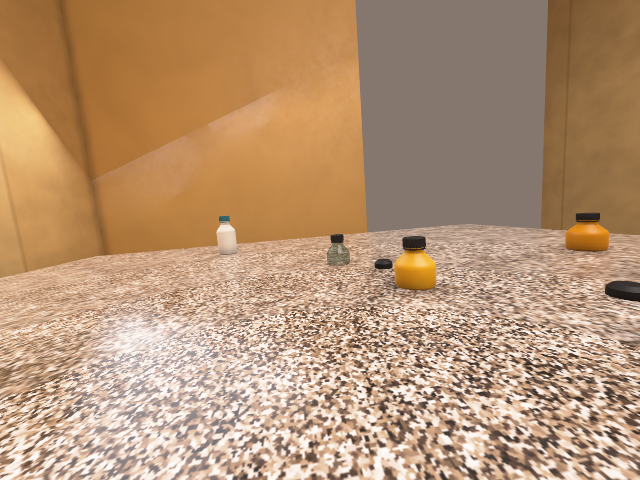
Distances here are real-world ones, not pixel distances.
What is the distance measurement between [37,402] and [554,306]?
48.5cm

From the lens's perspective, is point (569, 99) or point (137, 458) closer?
point (137, 458)

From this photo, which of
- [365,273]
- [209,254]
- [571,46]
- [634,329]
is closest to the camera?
[634,329]

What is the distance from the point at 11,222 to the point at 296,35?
4.821ft

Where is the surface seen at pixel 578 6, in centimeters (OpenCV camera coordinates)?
(165.4, -149.4, 160.7)

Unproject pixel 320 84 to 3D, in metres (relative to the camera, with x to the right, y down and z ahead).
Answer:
(0.003, -0.845, 1.364)

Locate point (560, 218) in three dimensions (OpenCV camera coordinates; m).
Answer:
(1.747, -0.156, 1.825)

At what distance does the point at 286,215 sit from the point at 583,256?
1.178 metres

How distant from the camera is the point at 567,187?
1.762m

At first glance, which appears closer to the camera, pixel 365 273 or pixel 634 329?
pixel 634 329

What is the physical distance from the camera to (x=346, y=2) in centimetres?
133.5

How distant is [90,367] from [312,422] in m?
0.219

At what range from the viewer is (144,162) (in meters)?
1.298

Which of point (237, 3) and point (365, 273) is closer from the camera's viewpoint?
point (365, 273)

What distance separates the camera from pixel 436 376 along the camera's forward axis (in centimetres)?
18.3

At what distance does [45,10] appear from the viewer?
1.102m

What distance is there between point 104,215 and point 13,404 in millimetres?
1446

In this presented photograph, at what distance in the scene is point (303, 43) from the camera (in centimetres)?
133.1

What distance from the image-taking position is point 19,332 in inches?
12.63

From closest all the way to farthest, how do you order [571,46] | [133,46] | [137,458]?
[137,458], [133,46], [571,46]

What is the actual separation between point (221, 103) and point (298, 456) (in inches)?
60.13

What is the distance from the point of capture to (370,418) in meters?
0.151

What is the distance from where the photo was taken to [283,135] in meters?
1.369
